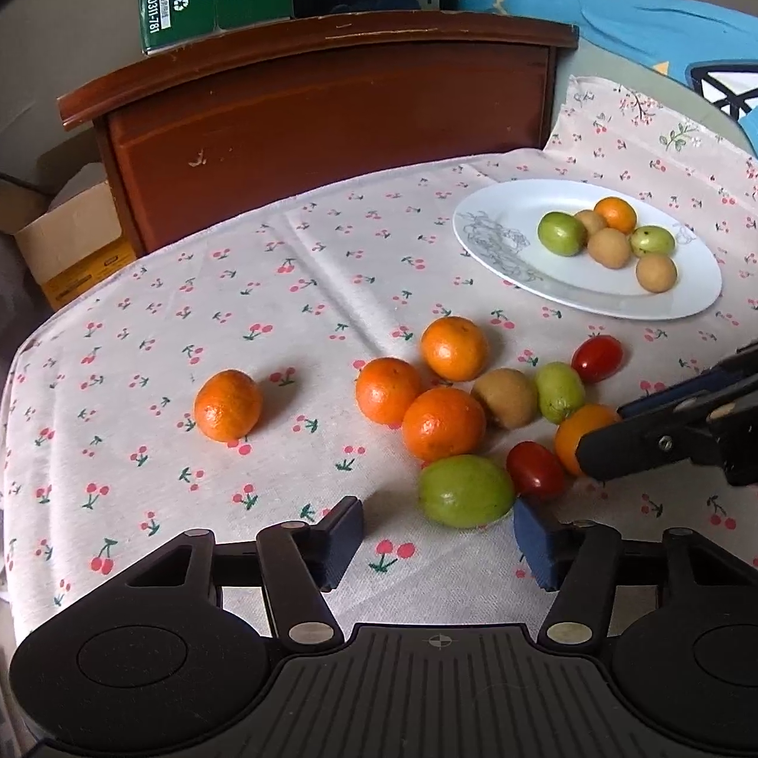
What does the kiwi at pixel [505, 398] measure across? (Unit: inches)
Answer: 0.9 in.
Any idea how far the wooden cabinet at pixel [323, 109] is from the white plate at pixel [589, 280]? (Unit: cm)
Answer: 25.5 cm.
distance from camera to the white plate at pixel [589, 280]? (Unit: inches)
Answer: 10.5 in.
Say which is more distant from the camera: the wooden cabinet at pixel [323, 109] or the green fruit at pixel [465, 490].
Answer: The wooden cabinet.
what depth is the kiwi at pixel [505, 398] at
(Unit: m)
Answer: 0.182 m.
